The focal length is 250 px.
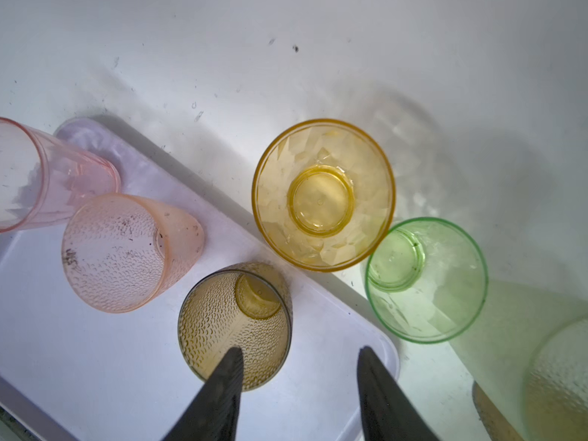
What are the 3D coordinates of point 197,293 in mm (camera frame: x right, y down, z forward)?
(-64, 45, 170)

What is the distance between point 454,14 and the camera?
217 millimetres

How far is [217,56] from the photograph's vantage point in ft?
0.781

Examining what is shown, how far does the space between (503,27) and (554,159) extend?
11.7 cm

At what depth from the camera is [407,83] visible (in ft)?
0.732

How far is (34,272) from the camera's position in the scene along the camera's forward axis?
260 mm

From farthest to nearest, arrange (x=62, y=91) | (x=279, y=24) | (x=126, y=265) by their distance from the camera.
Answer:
(x=62, y=91)
(x=279, y=24)
(x=126, y=265)

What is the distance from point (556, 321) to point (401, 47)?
0.221 metres

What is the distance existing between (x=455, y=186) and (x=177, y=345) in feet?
0.971

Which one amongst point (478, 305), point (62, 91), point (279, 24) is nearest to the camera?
point (478, 305)

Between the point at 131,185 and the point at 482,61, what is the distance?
342mm

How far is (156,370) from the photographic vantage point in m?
0.252

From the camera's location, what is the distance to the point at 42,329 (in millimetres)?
261

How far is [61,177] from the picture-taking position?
0.602 ft

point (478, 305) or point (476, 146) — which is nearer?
point (478, 305)

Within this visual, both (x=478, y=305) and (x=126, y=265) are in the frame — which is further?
(x=126, y=265)

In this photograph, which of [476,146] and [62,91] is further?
[62,91]

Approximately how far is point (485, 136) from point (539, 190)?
2.54 inches

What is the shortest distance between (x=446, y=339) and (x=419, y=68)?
209 mm

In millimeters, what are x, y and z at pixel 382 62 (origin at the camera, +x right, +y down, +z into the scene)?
(80, -135, 224)

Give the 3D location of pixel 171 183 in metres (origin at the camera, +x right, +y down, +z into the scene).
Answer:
(-0.116, -0.033, 0.243)

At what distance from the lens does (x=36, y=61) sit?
25.6 centimetres

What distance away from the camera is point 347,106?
9.00 inches
